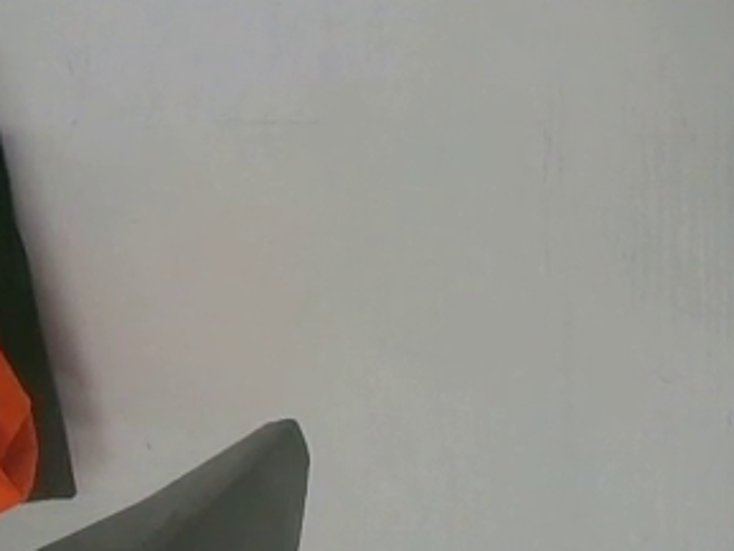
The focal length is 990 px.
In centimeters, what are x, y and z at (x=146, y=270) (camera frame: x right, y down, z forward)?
(-11.1, -0.3, 53.5)

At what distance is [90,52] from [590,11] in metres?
0.317

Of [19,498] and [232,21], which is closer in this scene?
[232,21]

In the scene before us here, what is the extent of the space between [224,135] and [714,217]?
0.813ft

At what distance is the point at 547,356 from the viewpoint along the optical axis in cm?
33.8

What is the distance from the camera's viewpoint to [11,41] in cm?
60.8

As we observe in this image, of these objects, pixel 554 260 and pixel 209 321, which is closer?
pixel 554 260

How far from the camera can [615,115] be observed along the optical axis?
0.303 m

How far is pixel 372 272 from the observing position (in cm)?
40.1

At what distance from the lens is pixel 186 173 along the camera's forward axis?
49.1 centimetres

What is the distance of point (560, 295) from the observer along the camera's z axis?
0.330 metres

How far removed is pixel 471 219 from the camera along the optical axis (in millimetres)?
355

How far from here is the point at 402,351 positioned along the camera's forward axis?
1.292 ft

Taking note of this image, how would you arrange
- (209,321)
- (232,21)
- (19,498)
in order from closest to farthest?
1. (232,21)
2. (209,321)
3. (19,498)

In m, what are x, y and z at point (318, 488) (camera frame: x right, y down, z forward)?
(-0.021, 0.096, 0.452)

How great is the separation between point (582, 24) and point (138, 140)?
278 millimetres

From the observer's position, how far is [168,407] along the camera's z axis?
1.784 ft

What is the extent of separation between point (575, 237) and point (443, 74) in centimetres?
7.9

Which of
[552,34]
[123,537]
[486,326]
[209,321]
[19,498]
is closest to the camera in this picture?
[123,537]

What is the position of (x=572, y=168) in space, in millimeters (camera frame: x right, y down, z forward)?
(67, -36, 318)

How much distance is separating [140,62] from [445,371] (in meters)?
0.233

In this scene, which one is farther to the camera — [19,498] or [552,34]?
[19,498]

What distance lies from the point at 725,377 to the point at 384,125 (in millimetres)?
164
